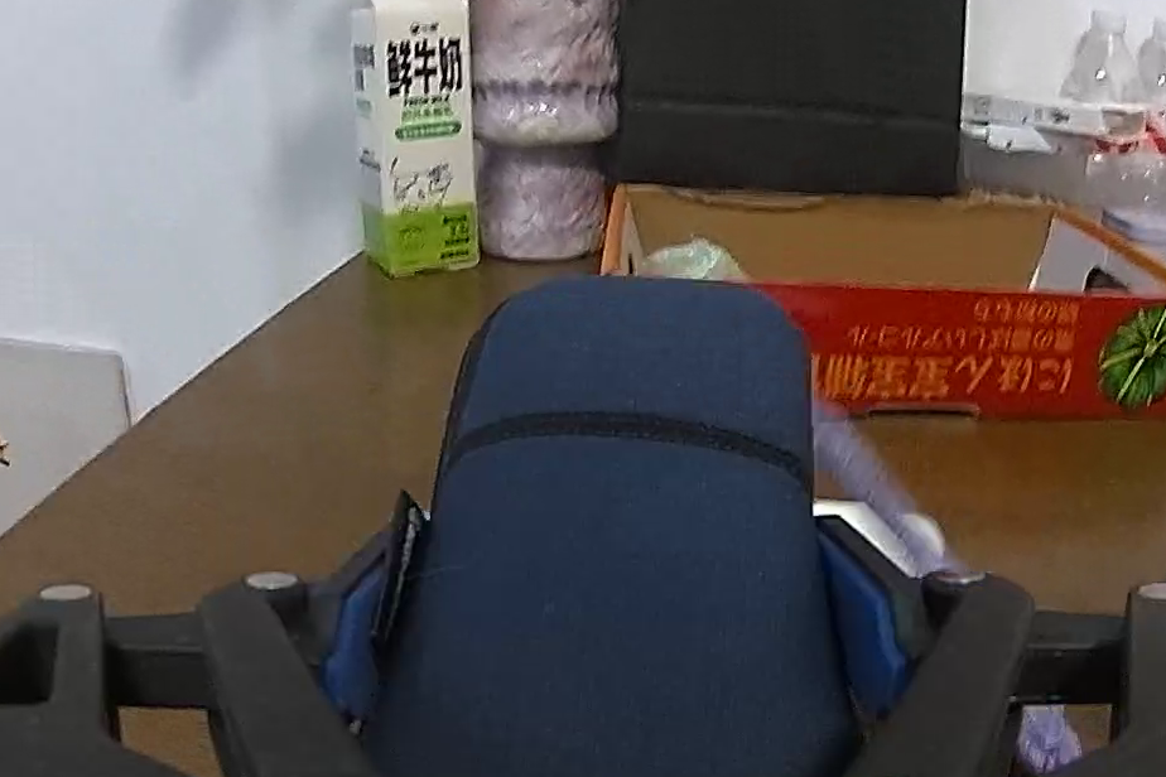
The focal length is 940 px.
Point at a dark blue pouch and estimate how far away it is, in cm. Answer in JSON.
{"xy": [622, 495], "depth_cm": 13.0}
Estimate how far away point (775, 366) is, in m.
0.15
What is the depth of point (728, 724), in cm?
10.3
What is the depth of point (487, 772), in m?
0.10
